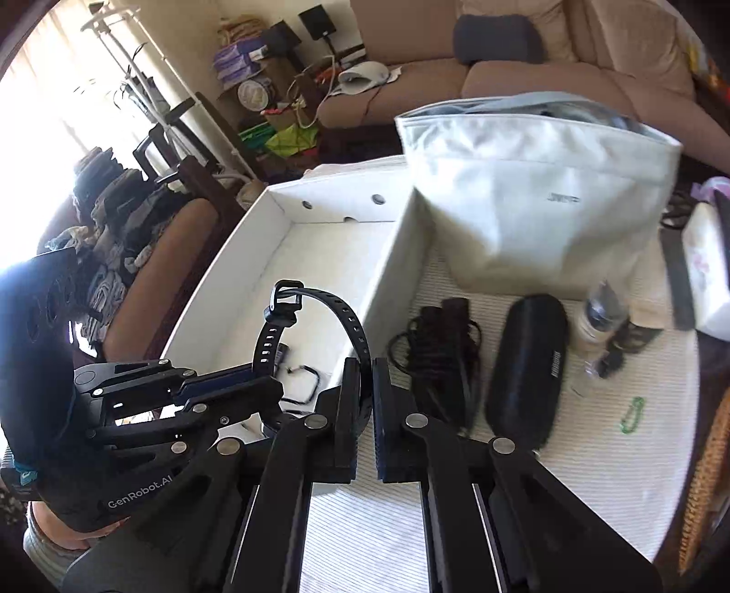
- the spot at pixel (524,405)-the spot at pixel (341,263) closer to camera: the spot at pixel (524,405)
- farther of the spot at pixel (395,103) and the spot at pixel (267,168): the spot at pixel (267,168)
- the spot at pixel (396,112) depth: 34 in
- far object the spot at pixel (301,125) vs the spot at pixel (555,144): the spot at pixel (301,125)
